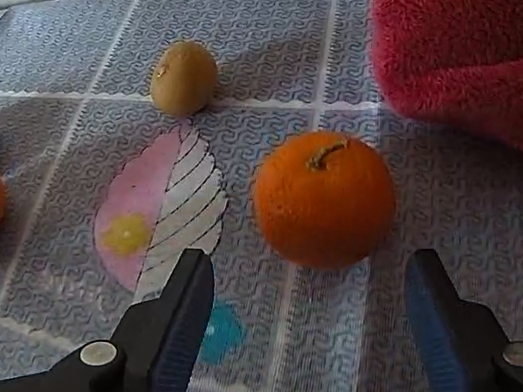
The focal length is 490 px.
> If a cover slid in from the right edge of the image, would the mandarin located at [325, 200] be hidden after or before the small tan fruit located at [184, 79]?
before
> If someone who confuses left with right were asked to point at the object on the right here, which would they point at, the mandarin located at [325, 200] or the small tan fruit located at [184, 79]?
the small tan fruit
